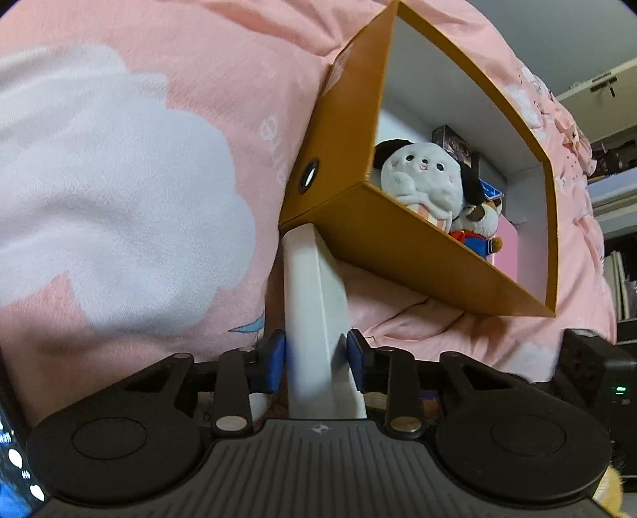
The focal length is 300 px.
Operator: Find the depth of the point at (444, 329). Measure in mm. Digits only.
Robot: 305
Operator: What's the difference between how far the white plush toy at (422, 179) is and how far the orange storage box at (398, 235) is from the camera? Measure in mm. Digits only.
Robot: 54
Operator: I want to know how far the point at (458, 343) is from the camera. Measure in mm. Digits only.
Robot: 309
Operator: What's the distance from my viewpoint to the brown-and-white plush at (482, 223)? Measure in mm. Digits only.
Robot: 252
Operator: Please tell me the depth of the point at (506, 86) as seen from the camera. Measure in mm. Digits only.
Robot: 472
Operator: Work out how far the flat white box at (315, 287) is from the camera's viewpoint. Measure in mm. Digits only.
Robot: 149
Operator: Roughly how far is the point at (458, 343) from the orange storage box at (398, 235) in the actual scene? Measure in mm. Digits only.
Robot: 207
